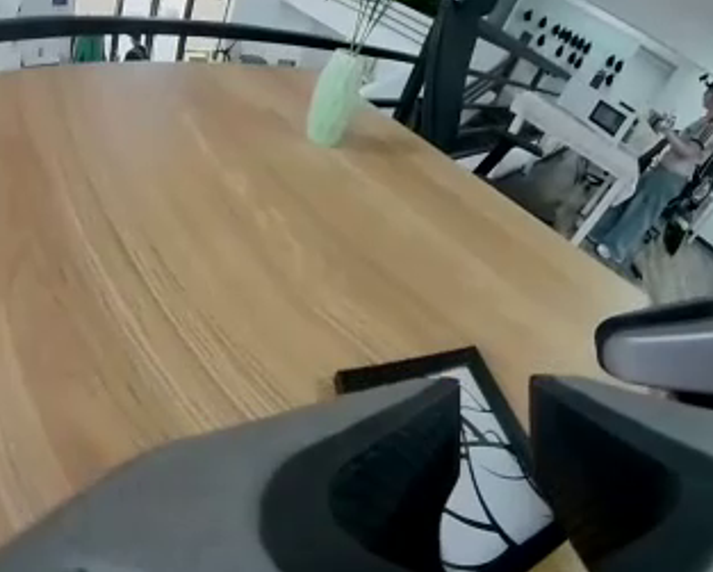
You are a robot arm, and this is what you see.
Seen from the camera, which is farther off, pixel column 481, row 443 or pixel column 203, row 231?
Farther: pixel column 203, row 231

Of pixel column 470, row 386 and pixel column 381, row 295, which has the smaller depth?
It looks like pixel column 470, row 386 is nearer.

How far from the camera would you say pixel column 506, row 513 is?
19.5 centimetres, roughly.

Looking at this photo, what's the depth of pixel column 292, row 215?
Around 35.6 centimetres.

